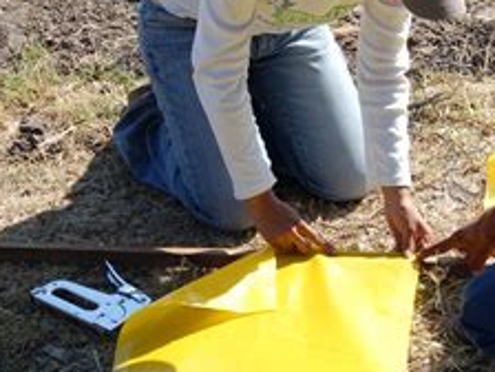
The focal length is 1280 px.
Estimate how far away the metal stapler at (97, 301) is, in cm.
340.9
